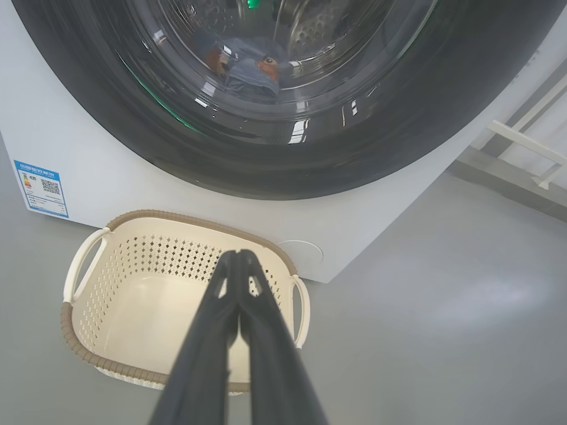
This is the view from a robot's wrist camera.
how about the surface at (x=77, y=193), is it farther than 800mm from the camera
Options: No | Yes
No
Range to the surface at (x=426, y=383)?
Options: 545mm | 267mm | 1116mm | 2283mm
545mm
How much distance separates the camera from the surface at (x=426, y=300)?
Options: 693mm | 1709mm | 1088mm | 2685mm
693mm
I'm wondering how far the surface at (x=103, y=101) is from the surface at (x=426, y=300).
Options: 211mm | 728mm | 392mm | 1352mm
728mm
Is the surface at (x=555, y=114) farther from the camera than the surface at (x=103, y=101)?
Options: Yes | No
Yes
